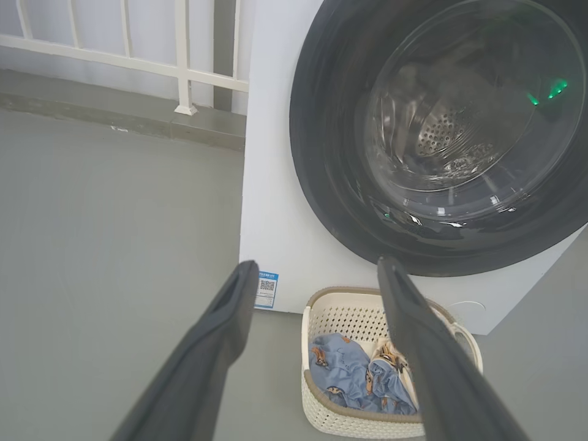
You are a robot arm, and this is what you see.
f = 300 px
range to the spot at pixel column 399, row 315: 9cm
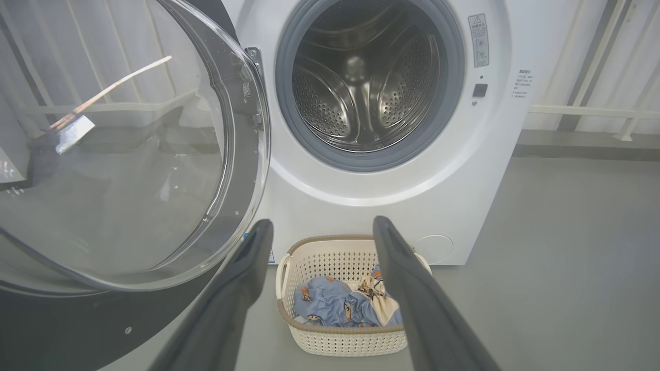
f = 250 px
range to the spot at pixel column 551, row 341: 51cm
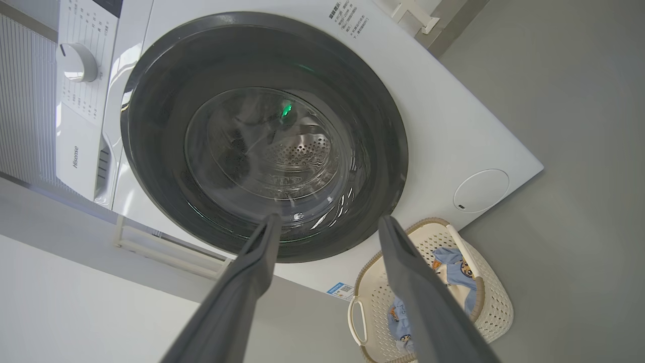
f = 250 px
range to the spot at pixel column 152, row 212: 51cm
